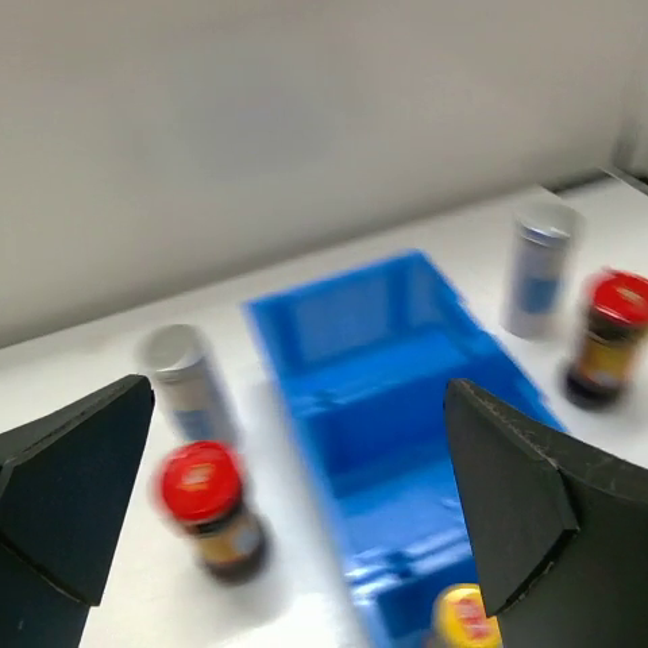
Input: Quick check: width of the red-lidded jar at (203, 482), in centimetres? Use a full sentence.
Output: The width of the red-lidded jar at (203, 482) is 4.9 centimetres.
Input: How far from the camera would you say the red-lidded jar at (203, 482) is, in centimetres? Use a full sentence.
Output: In this image, the depth of the red-lidded jar at (203, 482) is roughly 39.0 centimetres.
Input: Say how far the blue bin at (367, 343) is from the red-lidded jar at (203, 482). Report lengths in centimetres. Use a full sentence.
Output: Measured point to point, the blue bin at (367, 343) and the red-lidded jar at (203, 482) are 30.8 centimetres apart.
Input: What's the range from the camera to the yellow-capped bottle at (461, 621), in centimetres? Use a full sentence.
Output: Seen from the camera, the yellow-capped bottle at (461, 621) lies at a depth of 25.4 centimetres.
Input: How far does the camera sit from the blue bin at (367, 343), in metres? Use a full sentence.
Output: Seen from the camera, the blue bin at (367, 343) lies at a depth of 0.643 metres.
